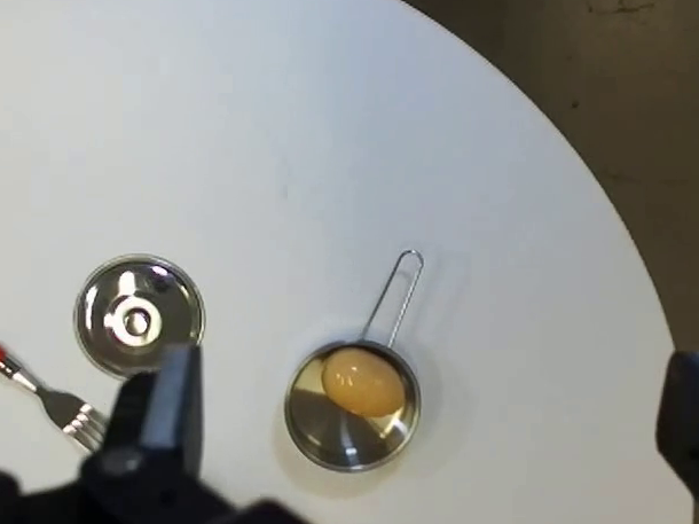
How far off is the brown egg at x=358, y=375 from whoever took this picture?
58.7 cm
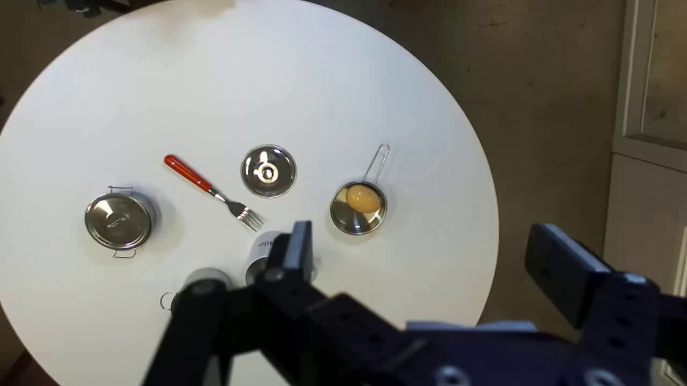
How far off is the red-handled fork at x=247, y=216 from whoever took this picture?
68.1 cm
